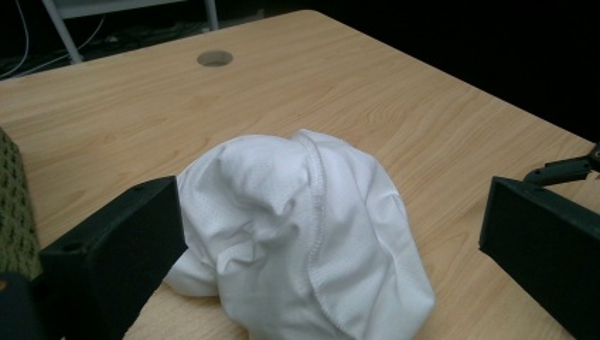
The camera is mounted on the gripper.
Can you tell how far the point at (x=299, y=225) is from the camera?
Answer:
About 14.7 centimetres
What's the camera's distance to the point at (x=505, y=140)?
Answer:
About 33.8 centimetres
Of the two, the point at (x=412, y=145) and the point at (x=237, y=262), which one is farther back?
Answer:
The point at (x=412, y=145)
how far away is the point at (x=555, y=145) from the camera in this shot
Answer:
About 33.8 centimetres
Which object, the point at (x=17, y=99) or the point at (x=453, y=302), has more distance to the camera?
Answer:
The point at (x=17, y=99)
